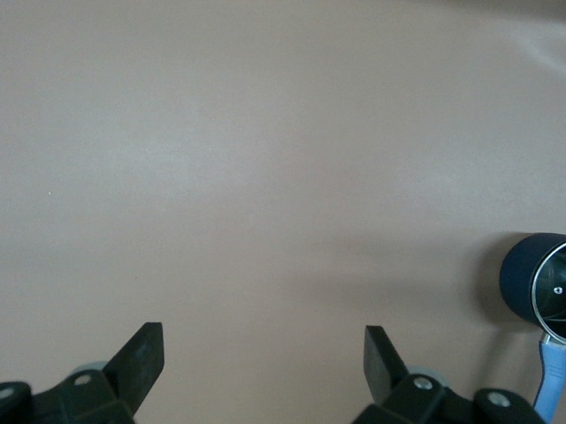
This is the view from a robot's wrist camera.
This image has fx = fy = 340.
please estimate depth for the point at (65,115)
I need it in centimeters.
~58.0 centimeters
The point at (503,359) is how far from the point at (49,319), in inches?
~31.9 inches
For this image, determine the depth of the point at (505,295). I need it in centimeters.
~58.5 centimeters
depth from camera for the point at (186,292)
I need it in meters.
~0.599 meters
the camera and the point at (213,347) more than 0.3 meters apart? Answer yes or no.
yes
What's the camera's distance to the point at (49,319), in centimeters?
~60.0 centimeters
